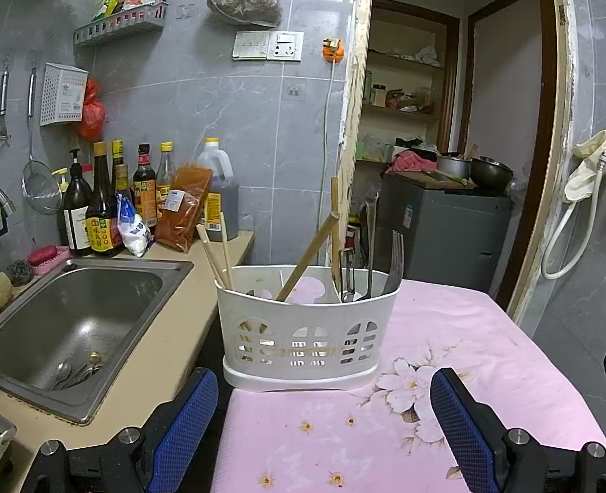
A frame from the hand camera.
**Question:** Can you see whether the spot at (509, 197) or the white slotted utensil caddy near (307, 340) is farther from the camera?
**Answer:** I'd go with the spot at (509, 197).

**Question:** Taking depth into account, what's the distance between the wooden handle near (305, 262) and the spot at (312, 417)?
**Answer:** 6.5 in or so.

**Question:** Which is nearest the camera out of the spot at (130, 144) and the spot at (418, 473)?
**Answer:** That would be the spot at (418, 473).

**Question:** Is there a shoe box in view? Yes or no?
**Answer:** no

**Question:** Can you see a steel sink? Yes or no?
**Answer:** yes

